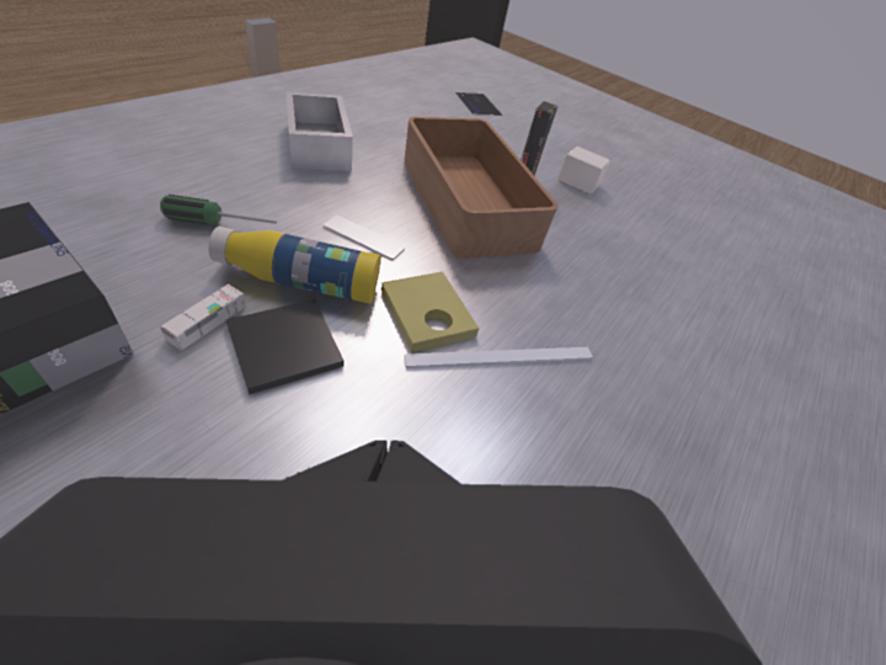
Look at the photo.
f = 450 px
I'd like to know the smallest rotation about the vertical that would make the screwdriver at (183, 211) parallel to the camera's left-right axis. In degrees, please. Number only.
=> 1
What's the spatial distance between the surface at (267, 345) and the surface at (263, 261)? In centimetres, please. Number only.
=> 7.3
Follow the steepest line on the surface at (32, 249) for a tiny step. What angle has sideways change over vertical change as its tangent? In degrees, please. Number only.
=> 90
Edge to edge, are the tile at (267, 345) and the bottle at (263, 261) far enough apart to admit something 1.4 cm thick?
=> No.
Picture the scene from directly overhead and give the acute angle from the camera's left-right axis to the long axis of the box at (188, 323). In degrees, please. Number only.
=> 59
